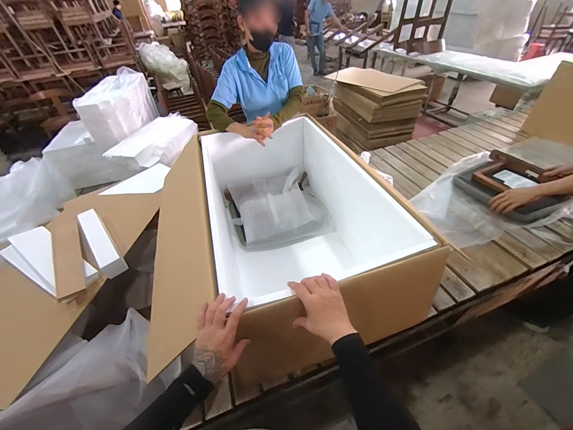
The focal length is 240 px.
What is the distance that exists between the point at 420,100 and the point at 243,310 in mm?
2624

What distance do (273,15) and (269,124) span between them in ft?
1.680

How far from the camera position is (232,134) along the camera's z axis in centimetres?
118.9

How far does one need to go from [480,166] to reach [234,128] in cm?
154.9

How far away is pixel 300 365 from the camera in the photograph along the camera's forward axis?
0.663 meters

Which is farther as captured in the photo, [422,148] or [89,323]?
[422,148]

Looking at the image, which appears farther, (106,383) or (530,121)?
(530,121)

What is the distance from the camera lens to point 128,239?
3.883ft

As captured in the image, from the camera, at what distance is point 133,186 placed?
1438 mm

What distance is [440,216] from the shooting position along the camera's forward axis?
130.3 centimetres

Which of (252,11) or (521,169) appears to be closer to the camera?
(252,11)

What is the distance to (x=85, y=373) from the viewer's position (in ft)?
2.026

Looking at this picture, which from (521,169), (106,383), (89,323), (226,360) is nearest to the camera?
(226,360)

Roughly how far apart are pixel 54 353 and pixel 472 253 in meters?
1.644

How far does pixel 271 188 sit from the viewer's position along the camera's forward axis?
136.7cm

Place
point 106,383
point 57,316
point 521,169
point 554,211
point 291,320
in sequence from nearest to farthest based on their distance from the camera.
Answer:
point 291,320 < point 106,383 < point 57,316 < point 554,211 < point 521,169

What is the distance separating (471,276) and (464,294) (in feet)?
0.306

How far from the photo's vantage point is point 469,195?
1.412 meters

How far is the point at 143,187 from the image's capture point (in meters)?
1.457

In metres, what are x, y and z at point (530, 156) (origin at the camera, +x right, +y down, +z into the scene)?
(1.656, -0.395, 1.636)

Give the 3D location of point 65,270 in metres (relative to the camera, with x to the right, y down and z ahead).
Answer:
(-0.790, 0.197, 0.861)

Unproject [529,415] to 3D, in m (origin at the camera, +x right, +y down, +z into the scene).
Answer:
(1.146, 0.946, 1.135)

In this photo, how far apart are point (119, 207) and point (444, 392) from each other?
1885 millimetres
